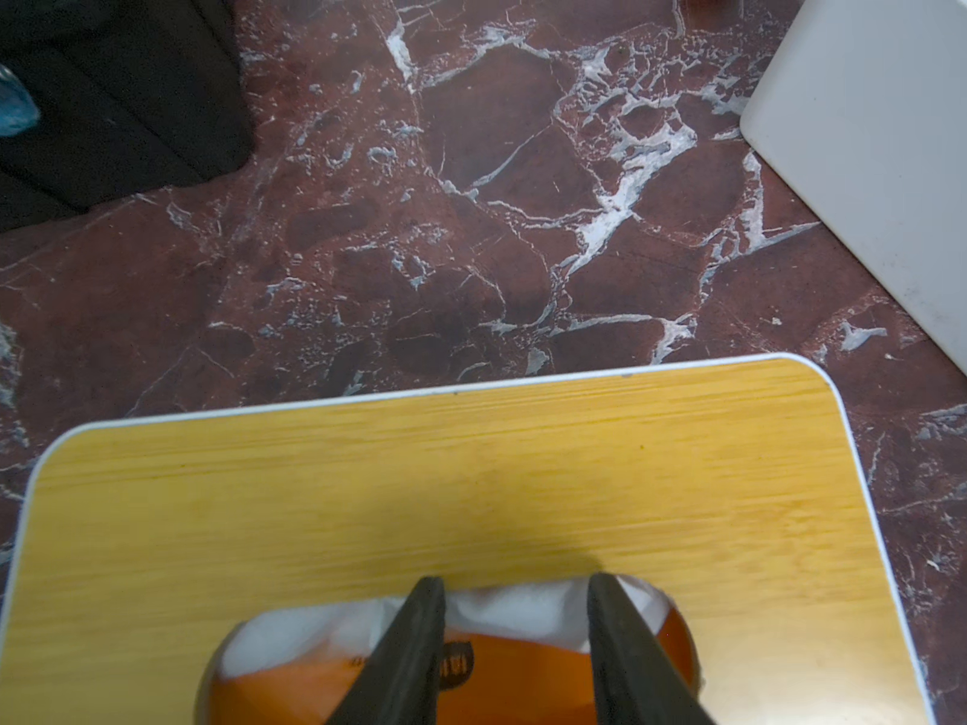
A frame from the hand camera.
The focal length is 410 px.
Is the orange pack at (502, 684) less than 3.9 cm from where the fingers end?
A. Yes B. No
A
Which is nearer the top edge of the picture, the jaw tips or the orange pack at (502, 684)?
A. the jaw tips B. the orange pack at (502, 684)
A
